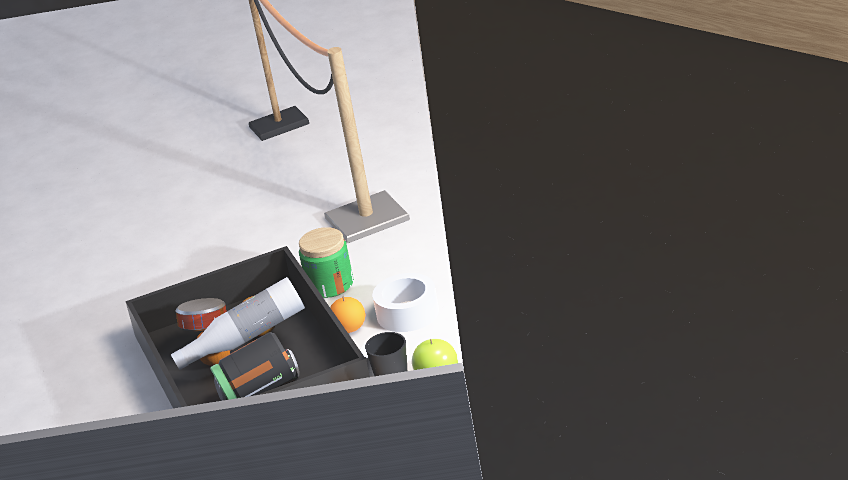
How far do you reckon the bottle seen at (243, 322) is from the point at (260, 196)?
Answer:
Straight-line distance, the bottle seen at (243, 322) to the point at (260, 196): 1.9 ft.
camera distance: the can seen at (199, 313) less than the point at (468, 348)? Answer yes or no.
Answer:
yes
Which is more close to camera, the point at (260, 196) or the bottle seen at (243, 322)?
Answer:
The point at (260, 196) and the bottle seen at (243, 322) differ in depth, and the closer of them is the bottle seen at (243, 322).
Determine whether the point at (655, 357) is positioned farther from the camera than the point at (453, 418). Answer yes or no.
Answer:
yes
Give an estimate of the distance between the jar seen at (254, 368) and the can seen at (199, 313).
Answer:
The direct distance between the jar seen at (254, 368) and the can seen at (199, 313) works out to 0.7 ft.
